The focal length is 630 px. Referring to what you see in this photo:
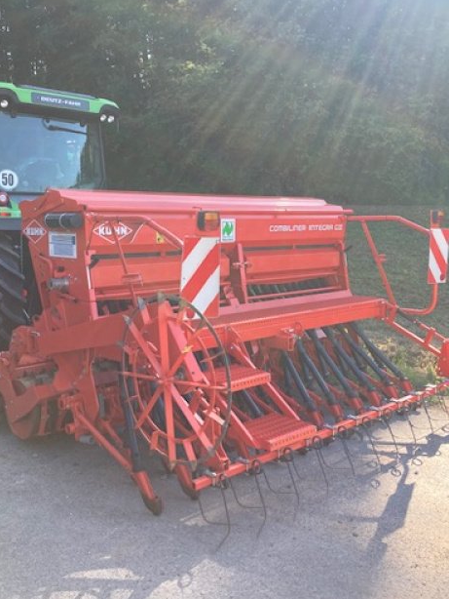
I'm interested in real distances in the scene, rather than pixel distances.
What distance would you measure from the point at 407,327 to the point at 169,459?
14.4 ft

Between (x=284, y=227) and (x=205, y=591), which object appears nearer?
(x=205, y=591)

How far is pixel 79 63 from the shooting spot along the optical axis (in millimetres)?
11229

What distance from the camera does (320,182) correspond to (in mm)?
11207

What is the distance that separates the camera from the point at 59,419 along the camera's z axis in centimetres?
375

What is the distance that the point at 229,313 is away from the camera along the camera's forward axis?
3930 millimetres

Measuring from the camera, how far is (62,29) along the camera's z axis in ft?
36.5

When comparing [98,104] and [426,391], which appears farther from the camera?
[98,104]

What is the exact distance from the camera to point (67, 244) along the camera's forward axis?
11.7ft

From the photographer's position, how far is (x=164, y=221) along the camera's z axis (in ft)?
12.3

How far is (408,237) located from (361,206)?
1642 mm

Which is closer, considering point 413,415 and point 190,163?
point 413,415

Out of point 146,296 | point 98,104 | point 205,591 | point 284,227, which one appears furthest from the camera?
point 98,104

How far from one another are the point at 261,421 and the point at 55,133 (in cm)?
333

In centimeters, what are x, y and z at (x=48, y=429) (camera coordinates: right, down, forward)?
(-105, 78, 374)

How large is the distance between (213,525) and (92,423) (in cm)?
86

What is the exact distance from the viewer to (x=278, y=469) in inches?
144

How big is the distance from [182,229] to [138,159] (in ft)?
26.8

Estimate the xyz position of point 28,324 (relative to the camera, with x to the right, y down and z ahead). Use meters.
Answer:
(-1.51, 0.19, 4.83)

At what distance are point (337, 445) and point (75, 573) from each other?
1.94 m

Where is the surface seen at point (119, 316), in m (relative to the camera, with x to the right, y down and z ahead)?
(-0.52, 0.08, 3.09)

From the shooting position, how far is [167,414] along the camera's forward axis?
9.38 ft

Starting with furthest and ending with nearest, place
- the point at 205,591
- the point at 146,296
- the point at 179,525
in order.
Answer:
the point at 146,296
the point at 179,525
the point at 205,591
